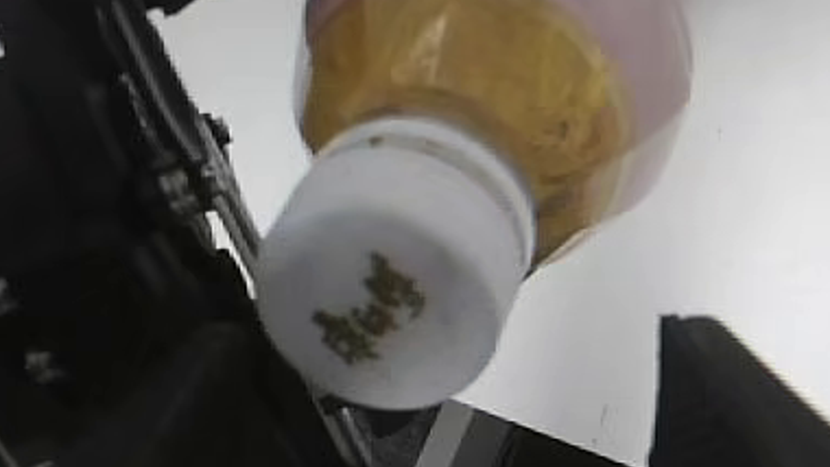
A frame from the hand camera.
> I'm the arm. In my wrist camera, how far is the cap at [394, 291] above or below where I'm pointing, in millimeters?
15 mm up
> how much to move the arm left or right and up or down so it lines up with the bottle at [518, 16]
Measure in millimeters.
9 mm right, 35 mm up
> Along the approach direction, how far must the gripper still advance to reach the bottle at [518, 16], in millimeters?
about 33 mm
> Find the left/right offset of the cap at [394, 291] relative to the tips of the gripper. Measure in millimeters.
6 mm left
